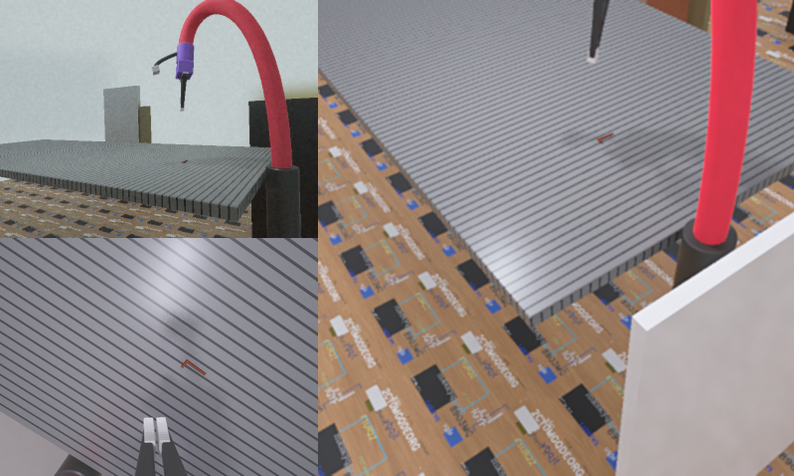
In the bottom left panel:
how far away is the hex key @ <193, 366> from the surface at <53, 406>
Give it in centimetres.
27.3 cm

What's the camera's distance to the surface at <53, 406>? Give it in centimetres.
38.0 cm

Let me know the depth of the surface at <250, 456>. Give it in centimetres.
38.2 cm

Range to the surface at <18, 268>? Give it in centimetres.
32.1 cm

I want to know how far the hex key @ <193, 366> is from the camera. Give it in centimetres.
34.2 cm

How far is the surface at <17, 308> from where the picture was taken? Give it in centimetres.
33.7 cm

the camera and the surface at <66, 281> less than 20 cm apart?
no

Depth of the surface at <64, 265> from the viewer? Give it in centimetres.
31.6 cm

